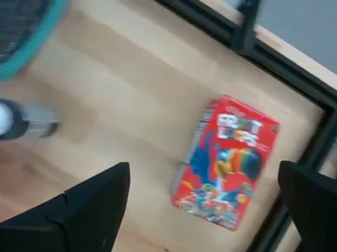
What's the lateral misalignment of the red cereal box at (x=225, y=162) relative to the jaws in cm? Right: 2.7 cm.
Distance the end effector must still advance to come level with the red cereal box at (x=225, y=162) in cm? 12.2 cm.
